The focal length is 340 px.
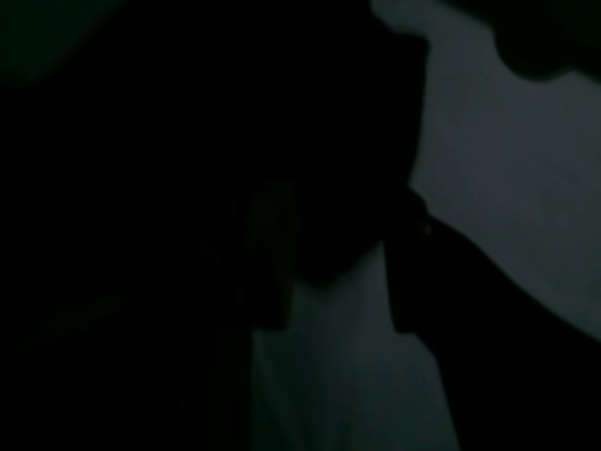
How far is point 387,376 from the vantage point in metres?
0.205

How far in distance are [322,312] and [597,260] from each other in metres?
0.194

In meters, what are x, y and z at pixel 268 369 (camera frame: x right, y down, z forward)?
(-0.018, 0.086, 0.207)

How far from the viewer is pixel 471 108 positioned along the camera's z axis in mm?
237

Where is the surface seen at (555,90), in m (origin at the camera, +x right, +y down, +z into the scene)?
(0.193, -0.102, 0.239)

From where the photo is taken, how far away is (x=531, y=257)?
217 mm

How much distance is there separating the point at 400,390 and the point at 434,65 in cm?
22.4

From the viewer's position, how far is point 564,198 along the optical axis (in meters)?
0.225

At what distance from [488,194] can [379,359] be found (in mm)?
134

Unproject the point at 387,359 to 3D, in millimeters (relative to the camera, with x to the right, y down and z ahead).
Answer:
(54, 82, 206)

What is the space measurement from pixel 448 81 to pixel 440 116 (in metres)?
0.030

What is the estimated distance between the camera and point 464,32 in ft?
0.810

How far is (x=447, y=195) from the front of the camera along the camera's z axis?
0.741 ft

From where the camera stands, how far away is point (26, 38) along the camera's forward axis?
24.2 centimetres

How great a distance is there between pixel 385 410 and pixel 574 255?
166mm

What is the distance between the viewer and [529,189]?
0.227 m

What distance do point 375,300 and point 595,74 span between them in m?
0.247

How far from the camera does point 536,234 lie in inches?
8.68
